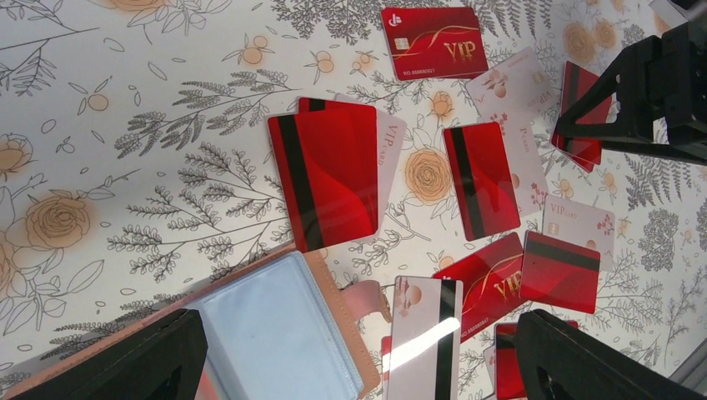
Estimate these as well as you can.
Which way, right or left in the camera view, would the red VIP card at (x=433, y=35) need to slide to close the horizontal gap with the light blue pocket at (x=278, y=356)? left
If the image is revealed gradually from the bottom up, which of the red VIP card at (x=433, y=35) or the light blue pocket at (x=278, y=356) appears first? the light blue pocket
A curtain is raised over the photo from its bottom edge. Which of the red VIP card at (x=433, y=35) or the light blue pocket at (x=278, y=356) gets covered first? the light blue pocket
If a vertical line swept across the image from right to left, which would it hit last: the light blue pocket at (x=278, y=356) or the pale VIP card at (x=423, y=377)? the light blue pocket
